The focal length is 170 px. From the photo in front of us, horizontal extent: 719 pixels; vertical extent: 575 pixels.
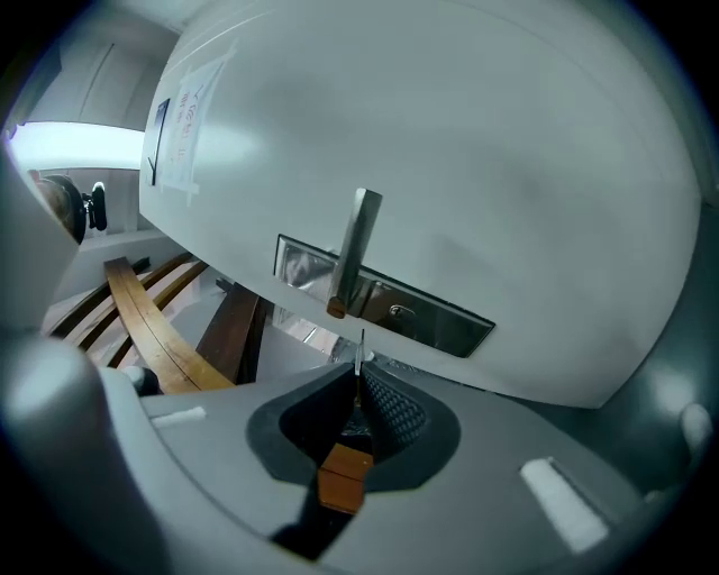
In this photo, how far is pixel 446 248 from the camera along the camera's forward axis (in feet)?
0.566

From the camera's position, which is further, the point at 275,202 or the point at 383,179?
the point at 275,202

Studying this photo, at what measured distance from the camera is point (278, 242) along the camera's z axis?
0.227 m

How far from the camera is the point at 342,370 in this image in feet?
0.300

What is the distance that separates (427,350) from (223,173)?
1.439 ft

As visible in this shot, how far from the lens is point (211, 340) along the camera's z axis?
56.2 cm

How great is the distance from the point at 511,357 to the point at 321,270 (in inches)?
12.68

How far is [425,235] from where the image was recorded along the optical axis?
0.568ft

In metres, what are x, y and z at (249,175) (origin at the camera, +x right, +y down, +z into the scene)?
(-0.161, -0.159, 0.194)

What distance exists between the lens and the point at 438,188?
0.149 m

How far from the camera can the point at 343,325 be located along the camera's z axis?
0.859 feet

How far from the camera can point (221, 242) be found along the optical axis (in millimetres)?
262

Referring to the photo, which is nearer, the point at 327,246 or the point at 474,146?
the point at 474,146

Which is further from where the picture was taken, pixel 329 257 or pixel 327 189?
pixel 329 257

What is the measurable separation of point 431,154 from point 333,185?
4.35 inches

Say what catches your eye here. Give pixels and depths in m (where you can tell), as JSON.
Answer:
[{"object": "steel lock plate", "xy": [433, 319], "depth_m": 0.215}, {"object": "keyhole", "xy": [397, 312], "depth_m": 0.226}, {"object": "key", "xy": [358, 353]}]

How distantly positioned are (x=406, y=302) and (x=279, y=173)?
23.7cm

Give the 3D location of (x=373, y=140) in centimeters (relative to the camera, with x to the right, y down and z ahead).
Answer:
(1.3, -15.0, 14.4)
